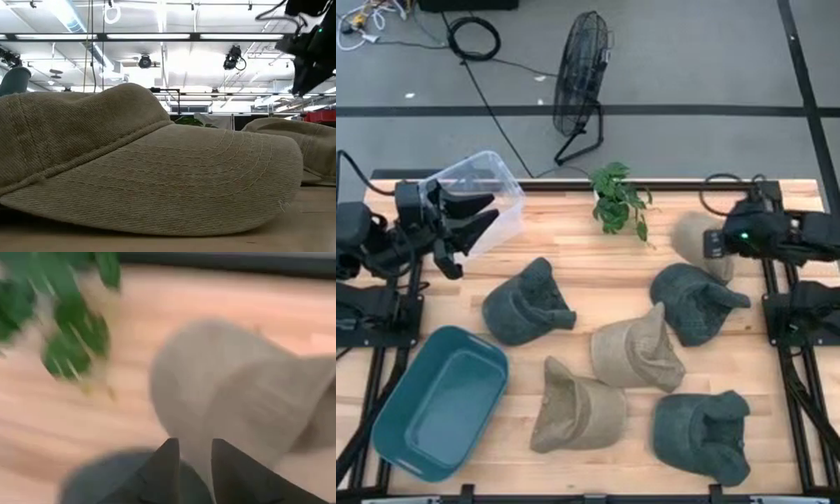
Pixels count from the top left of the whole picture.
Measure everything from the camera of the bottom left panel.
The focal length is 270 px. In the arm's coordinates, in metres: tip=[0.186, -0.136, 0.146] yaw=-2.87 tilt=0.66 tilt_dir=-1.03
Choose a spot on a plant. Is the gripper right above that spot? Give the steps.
Plant: at (57, 310)
Spot straight below the gripper: (217, 468)
Gap right in the picture ≈ -0.143 m
Gap up in the picture ≈ 0.147 m
Picture right, in the arm's axes = (cos(yaw), sin(yaw)) = (cos(-2.87), sin(-2.87)) = (-0.963, -0.268)
Picture up, in the arm's axes = (-sin(yaw), cos(yaw)) = (0.268, -0.963)
Move = gap right × picture right + gap up × picture up = -0.143 × (-0.963, -0.268) + 0.147 × (0.268, -0.963) = (0.177, -0.103) m
Target = tip + move = (0.186, -0.136) + (0.177, -0.103) = (0.363, -0.239) m
Length of the move = √(0.177² + (-0.103)²) = 0.205 m
Lined up (within 0.02 m)? 0.205 ≥ 0.02, so no
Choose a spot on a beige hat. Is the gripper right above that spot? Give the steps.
Beige hat: at (257, 395)
Spot straight below the gripper: (217, 468)
Gap right in the picture ≈ 0.036 m
Gap up in the picture ≈ 0.049 m
Picture right, in the arm's axes = (cos(yaw), sin(yaw)) = (cos(-2.87), sin(-2.87)) = (-0.963, -0.268)
Picture up, in the arm's axes = (-sin(yaw), cos(yaw)) = (0.268, -0.963)
Move = gap right × picture right + gap up × picture up = 0.036 × (-0.963, -0.268) + 0.049 × (0.268, -0.963) = (-0.022, -0.057) m
Target = tip + move = (0.186, -0.136) + (-0.022, -0.057) = (0.164, -0.193) m
Length of the move = √((-0.022)² + (-0.057)²) = 0.061 m
Lined up (within 0.02 m)? 0.061 ≥ 0.02, so no
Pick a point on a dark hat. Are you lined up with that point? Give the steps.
Dark hat: at (98, 481)
Spot straight below the gripper: (217, 468)
Gap right in the picture ≈ -0.104 m
Gap up in the picture ≈ -0.013 m
Picture right, in the arm's axes = (cos(yaw), sin(yaw)) = (cos(-2.87), sin(-2.87)) = (-0.963, -0.268)
Picture up, in the arm's axes = (-sin(yaw), cos(yaw)) = (0.268, -0.963)
Move = gap right × picture right + gap up × picture up = -0.104 × (-0.963, -0.268) + (-0.013) × (0.268, -0.963) = (0.097, 0.040) m
Target = tip + move = (0.186, -0.136) + (0.097, 0.040) = (0.283, -0.096) m
Length of the move = √(0.097² + 0.040²) = 0.105 m
Lined up (within 0.02 m)? 0.105 ≥ 0.02, so no
